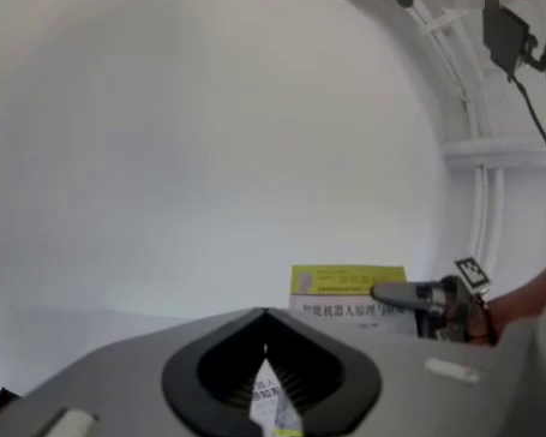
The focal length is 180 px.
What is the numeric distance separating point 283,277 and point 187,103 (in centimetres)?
61.8

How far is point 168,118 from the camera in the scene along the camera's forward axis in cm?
40.9

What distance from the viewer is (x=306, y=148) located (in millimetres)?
601

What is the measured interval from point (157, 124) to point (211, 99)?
0.554 feet

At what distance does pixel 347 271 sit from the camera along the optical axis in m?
0.25

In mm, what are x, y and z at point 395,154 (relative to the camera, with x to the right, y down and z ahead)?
(647, -341, 840)

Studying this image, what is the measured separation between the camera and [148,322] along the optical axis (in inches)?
15.70

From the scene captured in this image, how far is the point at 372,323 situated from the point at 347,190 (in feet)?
1.90

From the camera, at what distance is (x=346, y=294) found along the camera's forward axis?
22.9 centimetres

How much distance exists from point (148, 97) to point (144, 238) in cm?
38.5

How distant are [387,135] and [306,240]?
703 millimetres

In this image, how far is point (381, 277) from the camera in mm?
240

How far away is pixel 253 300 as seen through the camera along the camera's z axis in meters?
0.56

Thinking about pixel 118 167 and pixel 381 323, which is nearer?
pixel 381 323

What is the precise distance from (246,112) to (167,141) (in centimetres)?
24.6

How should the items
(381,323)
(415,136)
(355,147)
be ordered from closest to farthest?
(381,323)
(355,147)
(415,136)

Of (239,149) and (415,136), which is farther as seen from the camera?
(415,136)

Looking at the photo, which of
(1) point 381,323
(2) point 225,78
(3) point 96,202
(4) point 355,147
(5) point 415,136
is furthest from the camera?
(5) point 415,136

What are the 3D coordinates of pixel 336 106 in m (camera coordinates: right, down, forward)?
(0.258, -0.451, 0.650)

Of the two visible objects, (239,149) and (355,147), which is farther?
(355,147)

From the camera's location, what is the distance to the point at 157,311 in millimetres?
430

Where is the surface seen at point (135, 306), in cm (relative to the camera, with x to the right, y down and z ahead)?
(-39.1, 25.1, 40.0)

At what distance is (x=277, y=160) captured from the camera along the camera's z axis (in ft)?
1.83
